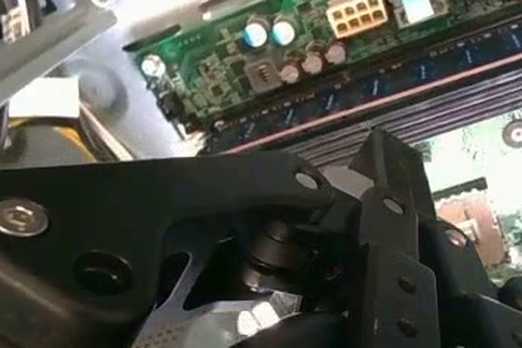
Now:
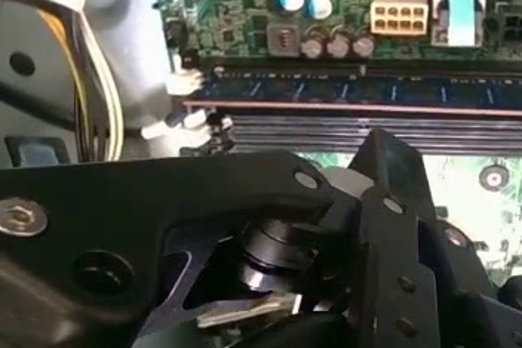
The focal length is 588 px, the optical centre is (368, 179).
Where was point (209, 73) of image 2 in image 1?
[210, 130]
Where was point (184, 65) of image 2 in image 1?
[188, 131]
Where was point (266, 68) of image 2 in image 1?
[258, 107]
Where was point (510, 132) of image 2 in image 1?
[514, 83]
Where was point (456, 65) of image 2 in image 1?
[434, 38]
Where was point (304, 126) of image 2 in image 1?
[315, 147]
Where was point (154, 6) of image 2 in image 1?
[147, 87]
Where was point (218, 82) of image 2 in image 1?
[218, 135]
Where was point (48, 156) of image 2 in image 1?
hidden
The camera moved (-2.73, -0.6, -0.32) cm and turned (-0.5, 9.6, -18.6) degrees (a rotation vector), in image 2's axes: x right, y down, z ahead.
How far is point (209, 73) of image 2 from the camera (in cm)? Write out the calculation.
Match in image 1: (210, 130)
Lens distortion: small
Without the rotation = (210, 130) rotated by (0.5, -9.6, 18.6) degrees = (127, 55)
Parallax in x = 127 - 209 = -82 px
Pixels from centre = 127 - 368 = -241 px
Depth = (focal length · move right - pixels from centre · move ahead) / parallax = (588 · (-2.73) - (-241) · (-0.32)) / (-82) = (-1605.24 - 77.12) / (-82) = -1682.36 / (-82) = 20.5 cm
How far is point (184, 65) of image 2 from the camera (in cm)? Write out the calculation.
Match in image 1: (188, 131)
Lens distortion: small
Without the rotation = (188, 131) rotated by (0.5, -9.6, 18.6) degrees = (103, 47)
Parallax in x = 103 - 184 = -81 px
Pixels from centre = 103 - 368 = -265 px
Depth = (focal length · move right - pixels from centre · move ahead) / parallax = (588 · (-2.73) - (-265) · (-0.32)) / (-81) = (-1605.24 - 84.8) / (-81) = -1690.04 / (-81) = 20.9 cm
